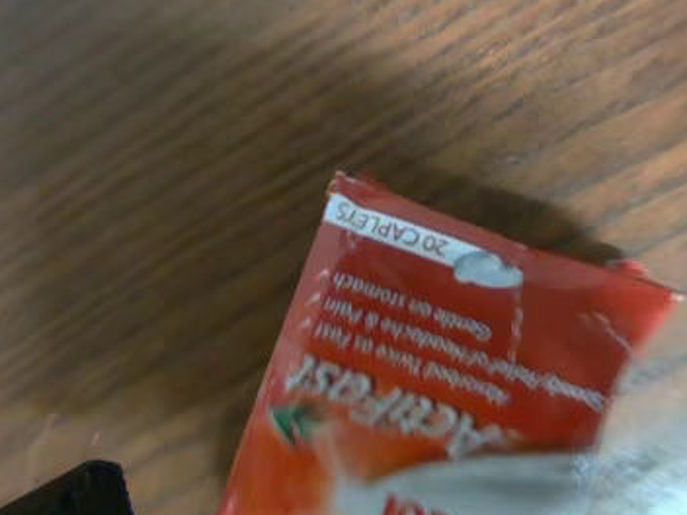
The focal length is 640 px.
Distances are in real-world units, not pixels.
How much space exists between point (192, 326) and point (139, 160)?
4.3 centimetres

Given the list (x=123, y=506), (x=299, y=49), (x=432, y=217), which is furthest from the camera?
(x=299, y=49)

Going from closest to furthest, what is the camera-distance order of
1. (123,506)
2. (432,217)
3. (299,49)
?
(123,506) < (432,217) < (299,49)

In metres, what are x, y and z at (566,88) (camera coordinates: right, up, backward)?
(0.054, 0.041, -0.150)

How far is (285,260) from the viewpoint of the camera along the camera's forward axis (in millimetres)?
159

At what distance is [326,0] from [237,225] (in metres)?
0.06

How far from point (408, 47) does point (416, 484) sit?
4.01 inches

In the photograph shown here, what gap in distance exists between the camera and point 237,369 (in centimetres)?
16.0

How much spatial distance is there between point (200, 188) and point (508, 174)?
76mm

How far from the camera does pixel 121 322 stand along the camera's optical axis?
6.49 inches

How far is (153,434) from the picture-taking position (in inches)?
6.42

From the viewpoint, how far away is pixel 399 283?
0.389 ft

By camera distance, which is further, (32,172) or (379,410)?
(32,172)

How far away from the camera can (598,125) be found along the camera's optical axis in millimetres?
148

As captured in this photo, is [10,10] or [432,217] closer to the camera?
[432,217]

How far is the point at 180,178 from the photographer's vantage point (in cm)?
16.3

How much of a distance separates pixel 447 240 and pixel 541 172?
4.6cm

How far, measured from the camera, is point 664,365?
14.4 centimetres

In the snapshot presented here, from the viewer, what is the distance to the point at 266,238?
6.29 inches

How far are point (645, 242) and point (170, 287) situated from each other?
11.7 centimetres

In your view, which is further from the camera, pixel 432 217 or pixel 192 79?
pixel 192 79

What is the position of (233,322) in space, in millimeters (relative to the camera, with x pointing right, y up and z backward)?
(-27, -16, -160)

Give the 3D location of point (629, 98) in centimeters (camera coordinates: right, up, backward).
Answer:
(6.9, 3.9, -14.7)
